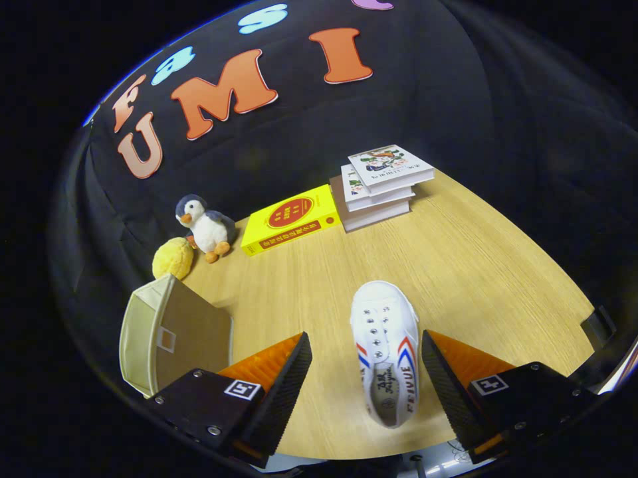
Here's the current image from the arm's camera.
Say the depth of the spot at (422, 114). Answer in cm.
Roughly 56.3 cm
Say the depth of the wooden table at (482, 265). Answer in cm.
Roughly 27.1 cm
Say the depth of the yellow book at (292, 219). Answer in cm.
Roughly 54.0 cm
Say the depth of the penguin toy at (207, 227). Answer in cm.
Roughly 58.2 cm
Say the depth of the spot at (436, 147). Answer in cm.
Roughly 63.1 cm
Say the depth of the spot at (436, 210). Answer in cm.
Roughly 42.1 cm
